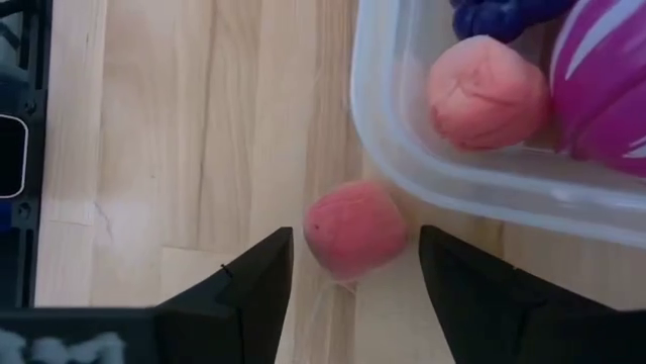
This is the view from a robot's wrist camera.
the small pink-red round fruit width estimate:
0.03 m.
